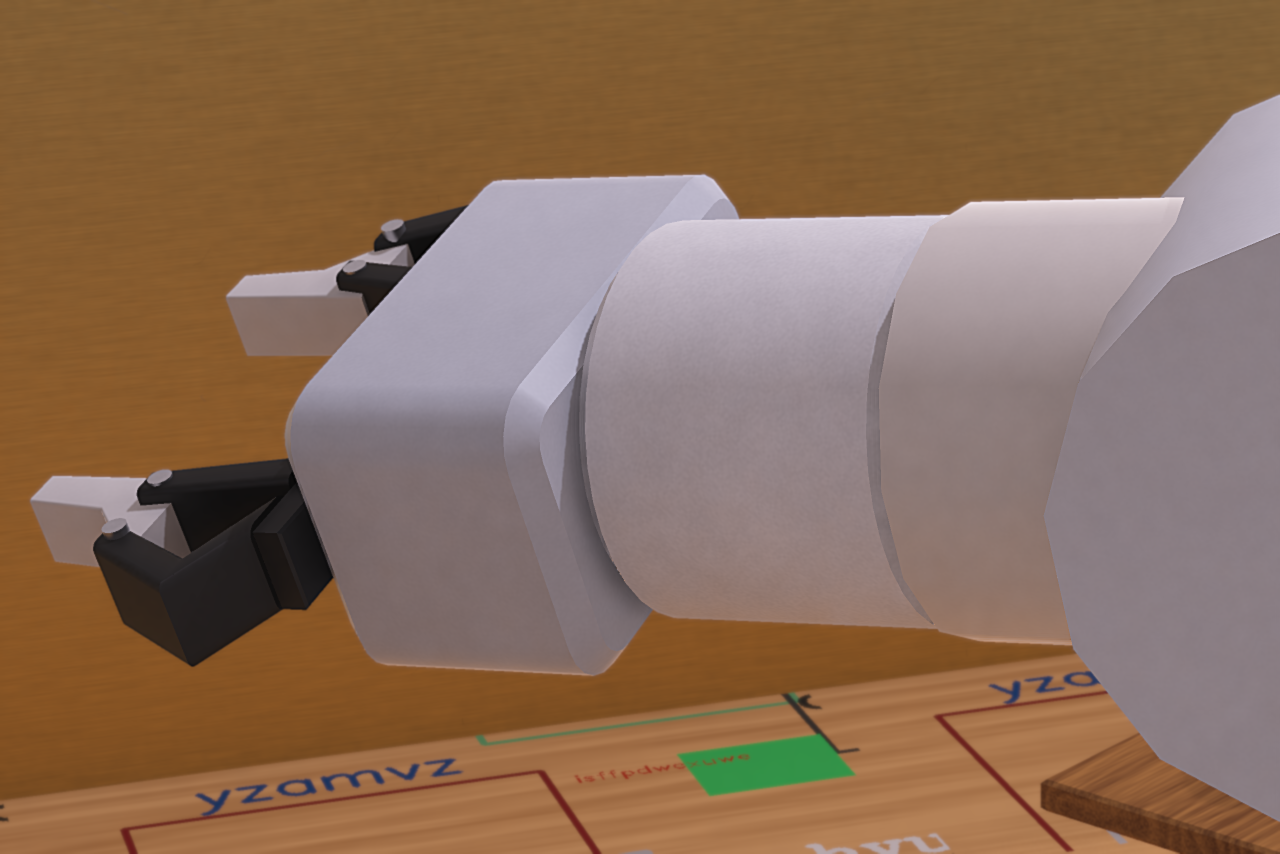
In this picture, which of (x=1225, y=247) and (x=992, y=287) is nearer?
(x=1225, y=247)

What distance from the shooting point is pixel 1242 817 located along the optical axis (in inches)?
32.85

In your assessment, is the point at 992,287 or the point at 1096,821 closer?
the point at 992,287

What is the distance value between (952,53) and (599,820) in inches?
10.09

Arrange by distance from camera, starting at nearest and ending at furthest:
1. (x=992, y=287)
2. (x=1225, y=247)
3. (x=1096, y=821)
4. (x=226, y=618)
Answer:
(x=1225, y=247)
(x=992, y=287)
(x=226, y=618)
(x=1096, y=821)

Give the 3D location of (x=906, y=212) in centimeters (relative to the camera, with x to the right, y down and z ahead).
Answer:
(8.2, -6.6, 114.4)

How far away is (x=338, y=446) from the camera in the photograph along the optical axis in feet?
2.015

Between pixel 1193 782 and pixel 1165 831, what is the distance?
22 millimetres

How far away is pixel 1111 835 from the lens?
42.13 inches

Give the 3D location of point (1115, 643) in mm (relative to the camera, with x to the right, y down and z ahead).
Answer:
(69, 31, 540)

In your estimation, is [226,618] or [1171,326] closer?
[1171,326]

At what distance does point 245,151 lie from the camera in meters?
1.080

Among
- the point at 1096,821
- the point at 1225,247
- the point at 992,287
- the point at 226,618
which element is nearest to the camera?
the point at 1225,247

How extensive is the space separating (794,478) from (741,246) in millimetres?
44

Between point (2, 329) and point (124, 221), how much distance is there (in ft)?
0.154

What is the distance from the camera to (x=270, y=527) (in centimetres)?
62.6

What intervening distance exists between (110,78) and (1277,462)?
598 millimetres

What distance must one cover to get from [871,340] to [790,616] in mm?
55

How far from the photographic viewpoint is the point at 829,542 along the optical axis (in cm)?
59.0

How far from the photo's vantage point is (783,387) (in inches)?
23.15

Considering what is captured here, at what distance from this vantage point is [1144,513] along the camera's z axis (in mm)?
533

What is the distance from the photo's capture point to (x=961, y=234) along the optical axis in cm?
58.8

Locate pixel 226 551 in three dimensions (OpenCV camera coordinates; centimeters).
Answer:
(-6.9, 2.1, 62.5)
